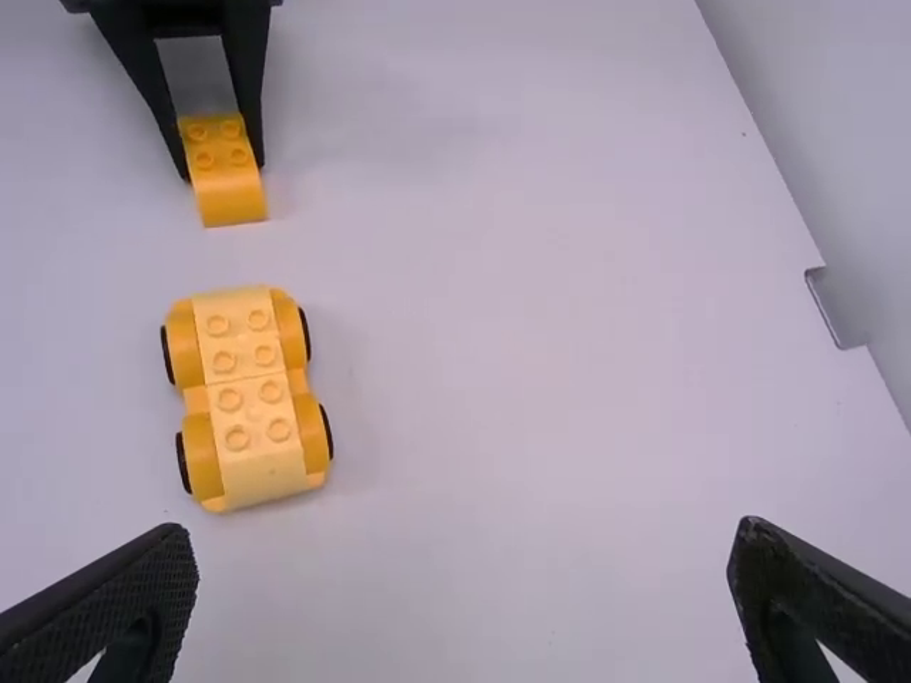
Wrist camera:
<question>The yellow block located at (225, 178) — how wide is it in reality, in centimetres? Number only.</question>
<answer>3.1</answer>
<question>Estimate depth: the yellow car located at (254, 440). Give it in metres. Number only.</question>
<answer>0.221</answer>
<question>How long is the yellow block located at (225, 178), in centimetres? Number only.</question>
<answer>5.4</answer>
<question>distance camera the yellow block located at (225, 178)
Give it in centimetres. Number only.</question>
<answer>27.2</answer>
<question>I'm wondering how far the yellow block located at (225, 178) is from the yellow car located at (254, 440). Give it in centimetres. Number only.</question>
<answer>13.5</answer>
